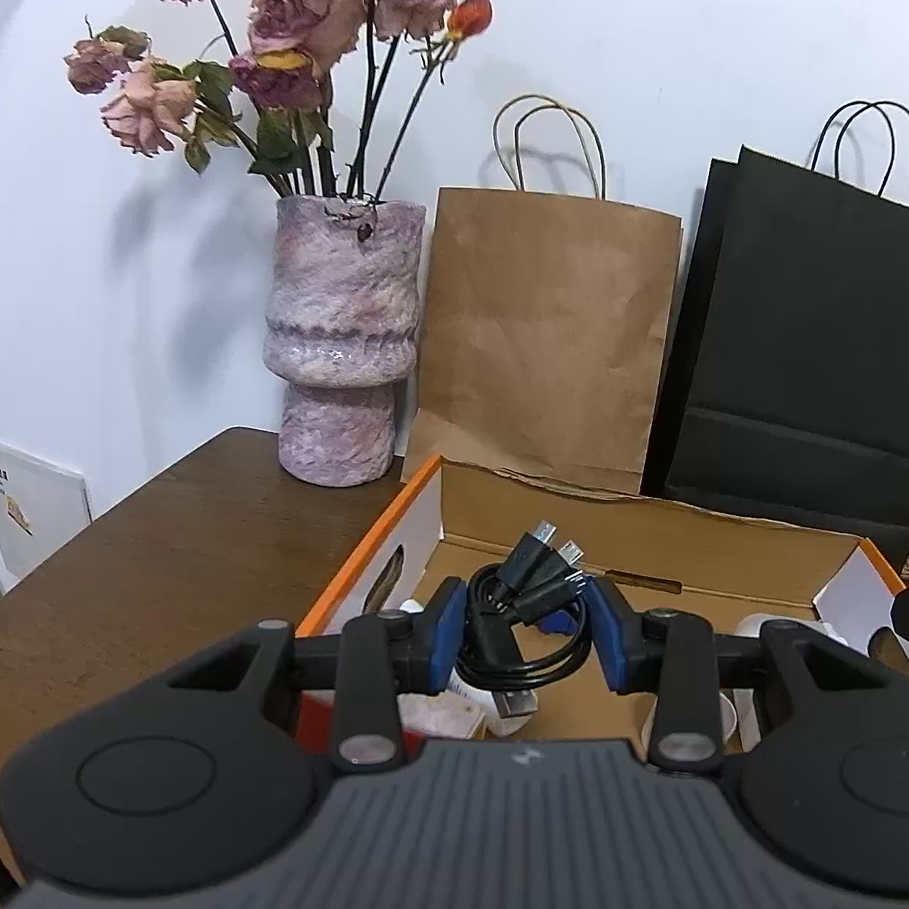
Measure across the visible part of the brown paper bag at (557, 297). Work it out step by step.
Real size: about 20.6 cm
Opposite edges: (428, 281), (668, 312)
Size in pixels = sqrt((668 - 428)^2 + (312 - 281)^2) = 242 px
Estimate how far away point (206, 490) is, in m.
0.408
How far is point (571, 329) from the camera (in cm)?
42.8
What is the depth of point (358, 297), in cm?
38.5
